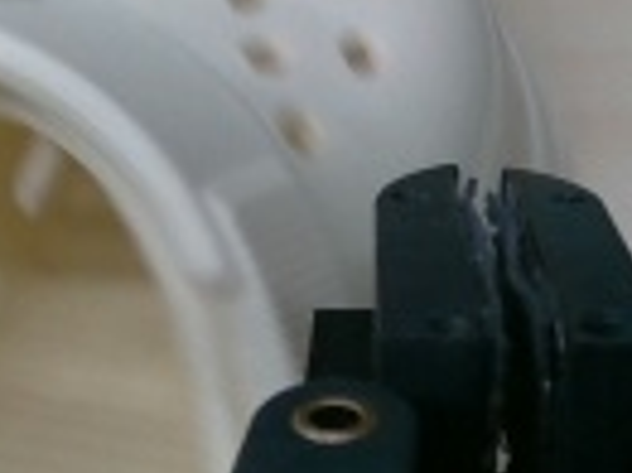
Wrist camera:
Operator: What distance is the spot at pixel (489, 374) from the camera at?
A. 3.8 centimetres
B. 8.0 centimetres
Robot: B. 8.0 centimetres
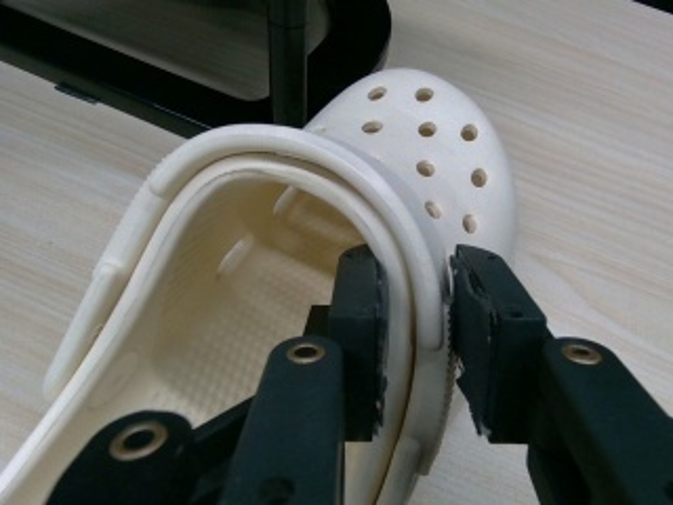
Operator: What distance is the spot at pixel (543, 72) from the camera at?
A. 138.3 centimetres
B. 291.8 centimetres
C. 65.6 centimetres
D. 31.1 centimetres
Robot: D. 31.1 centimetres
